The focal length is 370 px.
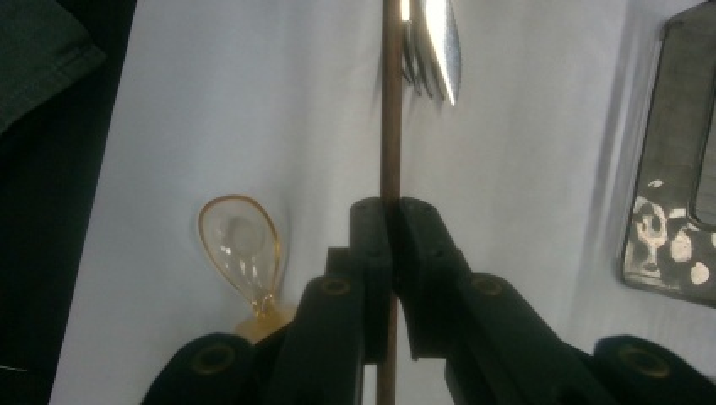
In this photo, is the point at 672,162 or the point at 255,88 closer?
the point at 255,88

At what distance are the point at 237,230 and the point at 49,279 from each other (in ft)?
0.382

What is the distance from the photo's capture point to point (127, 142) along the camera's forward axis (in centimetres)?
13.8

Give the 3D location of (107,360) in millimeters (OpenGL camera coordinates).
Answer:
(-96, -60, -140)

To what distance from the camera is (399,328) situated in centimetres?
16.8

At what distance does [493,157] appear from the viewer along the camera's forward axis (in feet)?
0.582

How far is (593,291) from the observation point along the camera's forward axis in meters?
0.195

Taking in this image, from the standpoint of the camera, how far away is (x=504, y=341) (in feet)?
0.180

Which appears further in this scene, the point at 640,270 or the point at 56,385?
the point at 640,270

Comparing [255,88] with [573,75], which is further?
[573,75]

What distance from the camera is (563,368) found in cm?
4.9

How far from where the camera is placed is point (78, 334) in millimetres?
137

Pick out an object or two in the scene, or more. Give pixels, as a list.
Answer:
- brown chopstick [389,108]

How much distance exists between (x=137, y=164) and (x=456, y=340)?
13.1cm

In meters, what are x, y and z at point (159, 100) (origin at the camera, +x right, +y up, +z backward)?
(-0.076, 0.039, -0.141)

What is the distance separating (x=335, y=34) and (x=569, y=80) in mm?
122

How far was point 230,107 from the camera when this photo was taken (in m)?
0.147

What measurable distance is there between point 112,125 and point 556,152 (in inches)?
7.85
